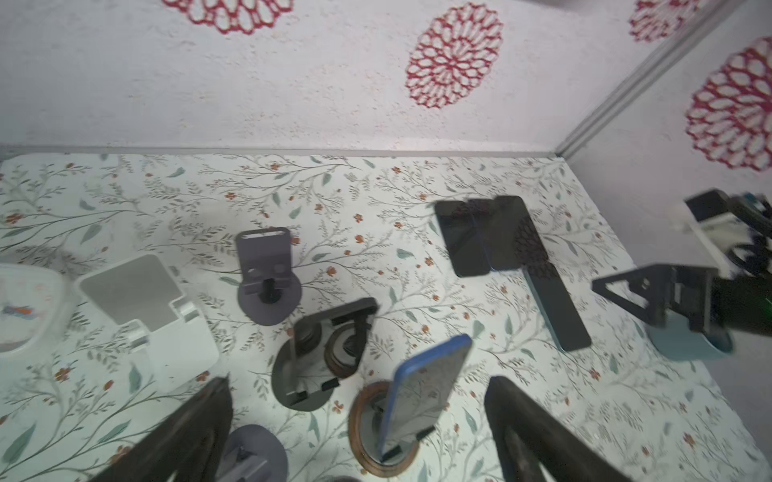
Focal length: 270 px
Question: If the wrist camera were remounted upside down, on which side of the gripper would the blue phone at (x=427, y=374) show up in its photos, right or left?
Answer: Left.

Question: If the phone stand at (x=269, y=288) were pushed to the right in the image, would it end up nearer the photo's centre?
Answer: Yes.

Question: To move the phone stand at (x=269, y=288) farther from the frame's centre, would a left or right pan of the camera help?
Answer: Right.

